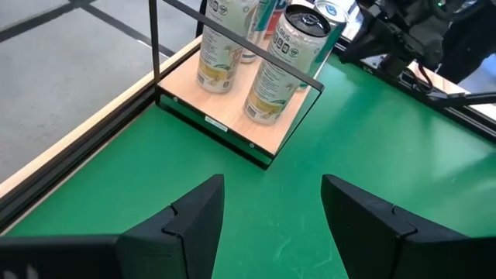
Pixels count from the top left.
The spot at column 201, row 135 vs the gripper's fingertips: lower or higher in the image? In the image, the spot at column 201, row 135 appears higher than the gripper's fingertips.
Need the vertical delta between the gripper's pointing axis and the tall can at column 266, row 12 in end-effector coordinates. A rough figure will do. Should be 4 inches up.
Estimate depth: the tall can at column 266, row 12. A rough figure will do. Around 15 inches.
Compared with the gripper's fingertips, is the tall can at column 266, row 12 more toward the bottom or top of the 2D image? The tall can at column 266, row 12 is closer to the top edge than the gripper's fingertips.
